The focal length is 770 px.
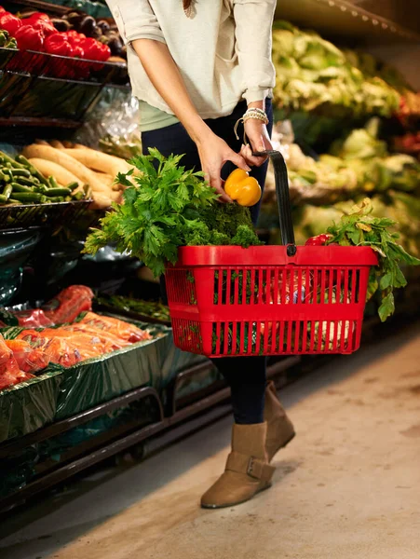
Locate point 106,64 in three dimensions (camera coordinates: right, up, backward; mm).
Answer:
(-380, 789, -2838)

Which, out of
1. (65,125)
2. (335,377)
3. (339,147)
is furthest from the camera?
(339,147)

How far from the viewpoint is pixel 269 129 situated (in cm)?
232

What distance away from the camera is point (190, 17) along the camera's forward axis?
2.16m

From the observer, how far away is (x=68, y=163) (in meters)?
2.94

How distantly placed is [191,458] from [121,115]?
156 cm

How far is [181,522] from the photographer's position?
7.61ft

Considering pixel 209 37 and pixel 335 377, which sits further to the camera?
pixel 335 377

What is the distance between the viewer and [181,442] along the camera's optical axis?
309 cm

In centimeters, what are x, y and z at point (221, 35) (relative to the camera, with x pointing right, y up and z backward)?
(3, 72, -228)

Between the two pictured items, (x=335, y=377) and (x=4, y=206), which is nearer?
(x=4, y=206)

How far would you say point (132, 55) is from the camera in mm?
2213

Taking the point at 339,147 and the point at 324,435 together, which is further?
the point at 339,147

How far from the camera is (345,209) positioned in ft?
15.1

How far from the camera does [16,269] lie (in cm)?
279

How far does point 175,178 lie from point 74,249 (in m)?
1.24

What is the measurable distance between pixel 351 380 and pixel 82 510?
1861mm

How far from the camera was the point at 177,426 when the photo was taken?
3.26m

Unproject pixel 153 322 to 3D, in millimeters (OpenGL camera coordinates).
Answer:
(-221, -168, -2998)

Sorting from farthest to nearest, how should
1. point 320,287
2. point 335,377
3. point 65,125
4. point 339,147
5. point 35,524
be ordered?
point 339,147
point 335,377
point 65,125
point 35,524
point 320,287

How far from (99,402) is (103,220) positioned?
74 cm

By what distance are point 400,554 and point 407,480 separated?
0.56 meters

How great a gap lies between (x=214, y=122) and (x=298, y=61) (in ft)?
8.33
